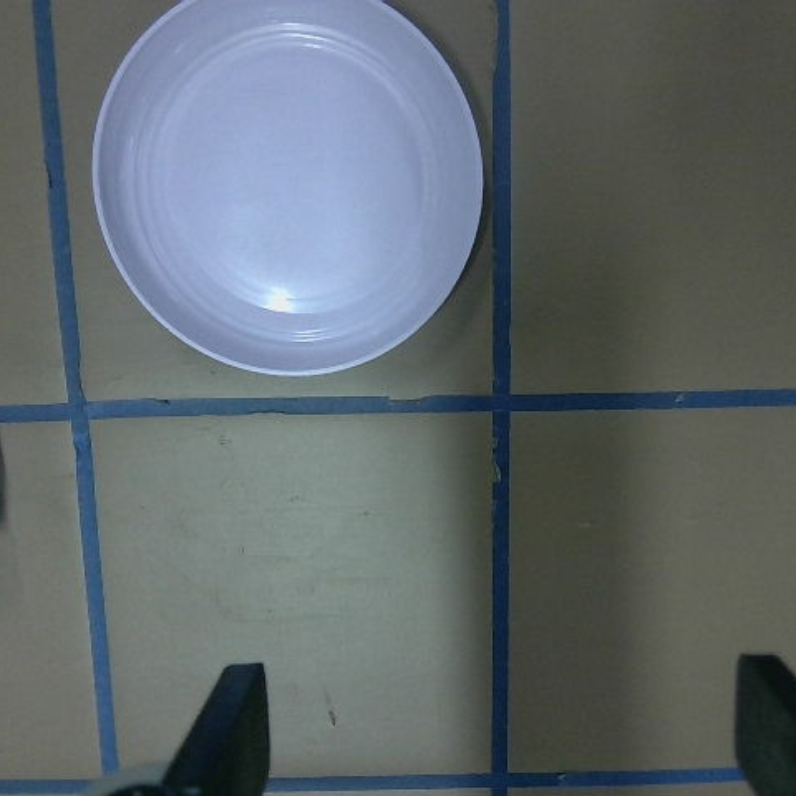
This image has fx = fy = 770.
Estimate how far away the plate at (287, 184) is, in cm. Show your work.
Physical size ≈ 20.2 cm
Opposite edges: (93, 188), (483, 188)
Size in the image = 483 − 93 = 390 px
Depth = focal length × physical size ÷ size in the image = 770 × 20.2 ÷ 390 = 39.9 cm
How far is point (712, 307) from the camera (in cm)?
43.4
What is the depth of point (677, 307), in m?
0.434
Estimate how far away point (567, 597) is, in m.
0.463
